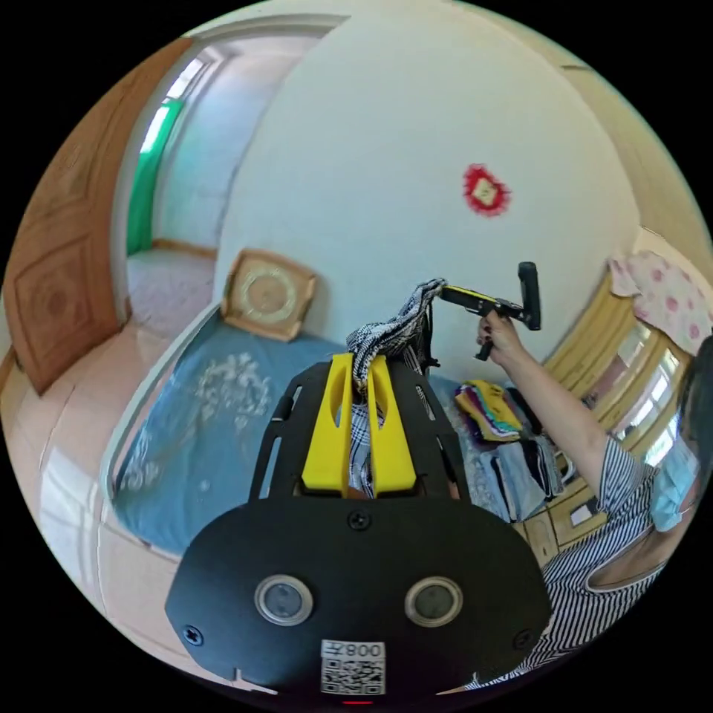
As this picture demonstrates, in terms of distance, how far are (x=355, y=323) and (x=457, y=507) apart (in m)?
0.986

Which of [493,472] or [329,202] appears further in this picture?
[493,472]

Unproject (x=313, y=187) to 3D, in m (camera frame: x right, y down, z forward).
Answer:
(-0.167, -0.654, 0.606)

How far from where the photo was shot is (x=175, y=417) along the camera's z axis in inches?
17.38

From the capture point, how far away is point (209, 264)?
1.930 metres

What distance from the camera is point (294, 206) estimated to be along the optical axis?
64.2cm

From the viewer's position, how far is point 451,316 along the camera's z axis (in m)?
1.025

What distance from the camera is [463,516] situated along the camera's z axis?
4.6 centimetres

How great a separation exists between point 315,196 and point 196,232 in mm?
2317

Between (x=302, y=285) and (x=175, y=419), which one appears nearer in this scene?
(x=175, y=419)

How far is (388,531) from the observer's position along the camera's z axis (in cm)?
4.4

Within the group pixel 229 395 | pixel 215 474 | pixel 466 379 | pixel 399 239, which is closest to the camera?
pixel 215 474

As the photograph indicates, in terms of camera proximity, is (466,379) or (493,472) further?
(466,379)

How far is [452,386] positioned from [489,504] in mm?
770

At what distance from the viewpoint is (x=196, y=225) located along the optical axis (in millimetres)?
1700

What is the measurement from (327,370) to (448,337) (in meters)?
1.143

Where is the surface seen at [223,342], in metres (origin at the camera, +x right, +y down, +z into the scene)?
(-0.528, -0.078, 0.713)

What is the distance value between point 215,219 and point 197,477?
8.735ft

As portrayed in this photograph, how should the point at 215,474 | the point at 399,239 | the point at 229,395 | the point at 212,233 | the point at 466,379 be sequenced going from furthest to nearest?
the point at 212,233
the point at 466,379
the point at 399,239
the point at 229,395
the point at 215,474

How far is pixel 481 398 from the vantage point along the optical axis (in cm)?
104.1

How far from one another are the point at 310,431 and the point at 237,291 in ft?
2.940

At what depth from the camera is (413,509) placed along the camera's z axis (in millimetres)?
49

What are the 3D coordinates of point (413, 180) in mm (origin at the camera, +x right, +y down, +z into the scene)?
(217, -719, 621)
